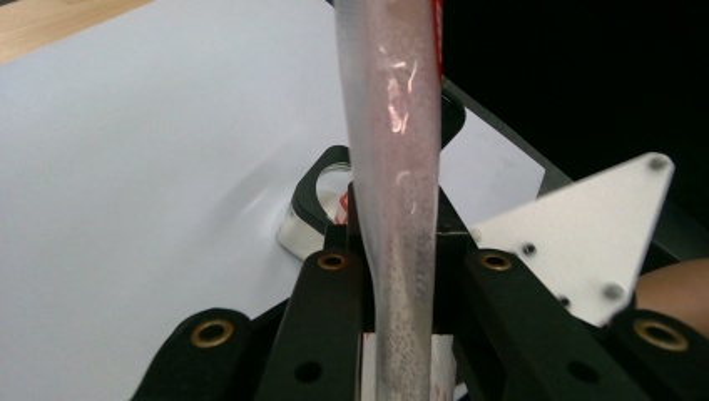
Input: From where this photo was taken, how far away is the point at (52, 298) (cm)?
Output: 24.9 centimetres.
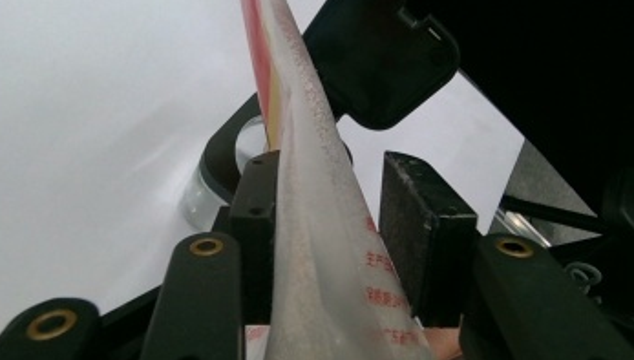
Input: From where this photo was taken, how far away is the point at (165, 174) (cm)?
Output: 26.5 centimetres.
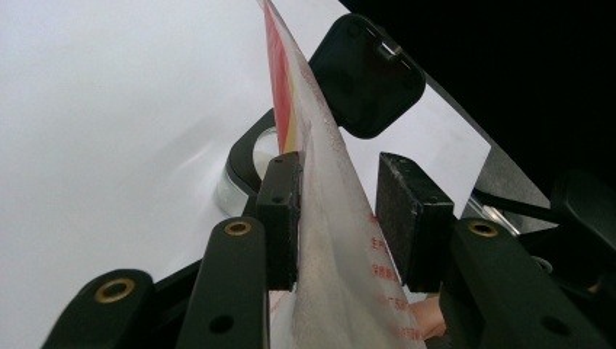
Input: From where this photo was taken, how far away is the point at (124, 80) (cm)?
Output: 28.2 centimetres.
